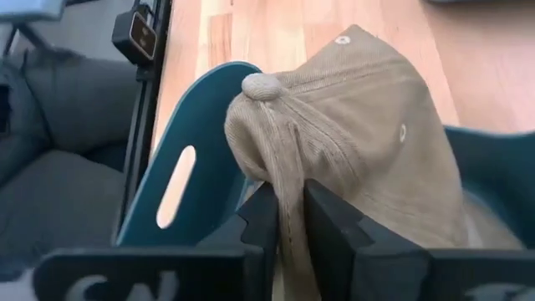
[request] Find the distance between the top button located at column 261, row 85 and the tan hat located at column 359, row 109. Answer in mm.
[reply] approx. 44 mm
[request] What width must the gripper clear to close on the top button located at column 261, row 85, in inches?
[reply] approx. 0.6 in
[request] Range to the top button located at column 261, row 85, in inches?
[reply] approx. 3.9 in
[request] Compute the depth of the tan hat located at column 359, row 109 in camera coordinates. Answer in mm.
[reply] approx. 114 mm
